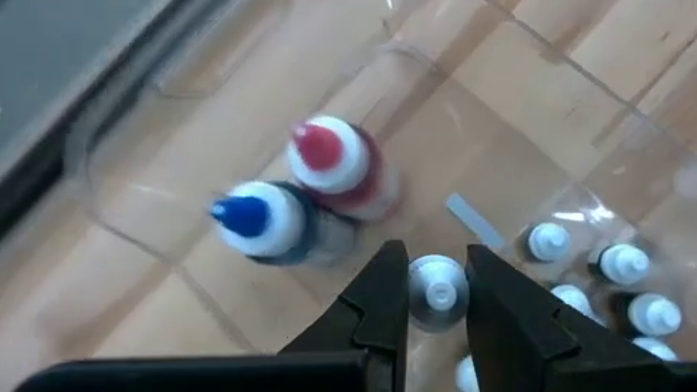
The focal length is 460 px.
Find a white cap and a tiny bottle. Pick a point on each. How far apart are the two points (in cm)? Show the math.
White cap: pixel (655, 314), depth ≈ 20.0 cm
Tiny bottle: pixel (337, 162), depth ≈ 16.9 cm
Offset across the image ≈ 14.9 cm
Depth offset = 20.0 − 16.9 = 3.1 cm
Distance = √(offset across the image² + depth offset²) = √(14.9² + 3.1²) = 15.2 cm
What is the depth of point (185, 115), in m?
0.286
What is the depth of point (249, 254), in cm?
16.7
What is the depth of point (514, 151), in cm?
25.8
